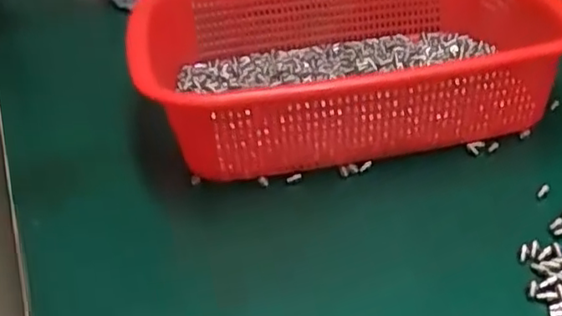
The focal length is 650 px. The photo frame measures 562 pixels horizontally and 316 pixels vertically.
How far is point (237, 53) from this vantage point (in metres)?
0.552

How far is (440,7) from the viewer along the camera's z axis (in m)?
0.550

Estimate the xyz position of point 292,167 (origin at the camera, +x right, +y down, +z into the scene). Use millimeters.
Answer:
(7, 6, 412)

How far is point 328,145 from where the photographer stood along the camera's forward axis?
0.403 metres

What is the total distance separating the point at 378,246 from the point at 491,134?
106mm

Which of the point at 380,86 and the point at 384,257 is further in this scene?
the point at 384,257

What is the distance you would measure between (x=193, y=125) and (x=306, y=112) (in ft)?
0.213

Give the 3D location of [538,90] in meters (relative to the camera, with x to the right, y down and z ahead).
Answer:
(0.166, -0.044, 0.410)

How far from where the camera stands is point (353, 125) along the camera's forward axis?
0.391 m

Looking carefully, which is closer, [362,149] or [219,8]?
[362,149]

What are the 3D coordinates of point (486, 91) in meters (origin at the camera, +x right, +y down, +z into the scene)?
(0.126, -0.041, 0.393)

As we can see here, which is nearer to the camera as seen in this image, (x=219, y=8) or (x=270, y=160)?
(x=270, y=160)

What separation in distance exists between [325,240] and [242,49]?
0.192 meters

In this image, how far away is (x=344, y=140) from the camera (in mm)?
400

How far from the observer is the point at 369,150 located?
409 millimetres

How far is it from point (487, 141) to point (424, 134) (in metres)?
0.048

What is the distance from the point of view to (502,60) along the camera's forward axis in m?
0.367

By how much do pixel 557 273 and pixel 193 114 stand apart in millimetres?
211

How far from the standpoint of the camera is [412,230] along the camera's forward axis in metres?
0.432

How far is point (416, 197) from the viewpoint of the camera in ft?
1.389

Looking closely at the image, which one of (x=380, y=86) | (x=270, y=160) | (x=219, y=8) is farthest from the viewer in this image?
(x=219, y=8)

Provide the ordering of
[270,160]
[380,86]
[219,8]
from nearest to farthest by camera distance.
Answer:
[380,86], [270,160], [219,8]
